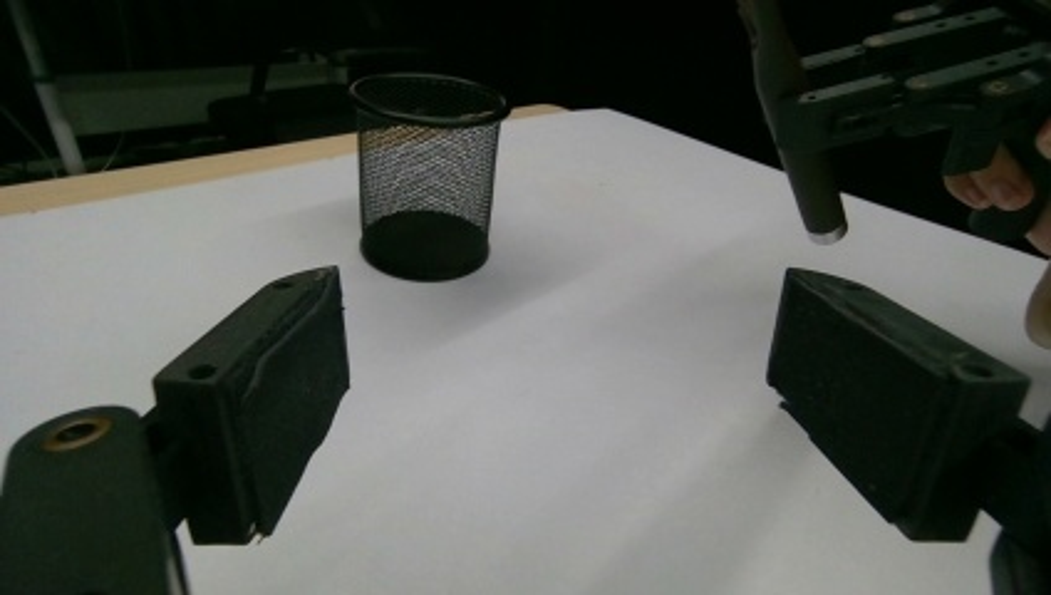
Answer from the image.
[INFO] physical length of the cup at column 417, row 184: 12.8 cm
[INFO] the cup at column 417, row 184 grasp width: 7.5 cm
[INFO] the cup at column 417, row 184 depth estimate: 28.9 cm
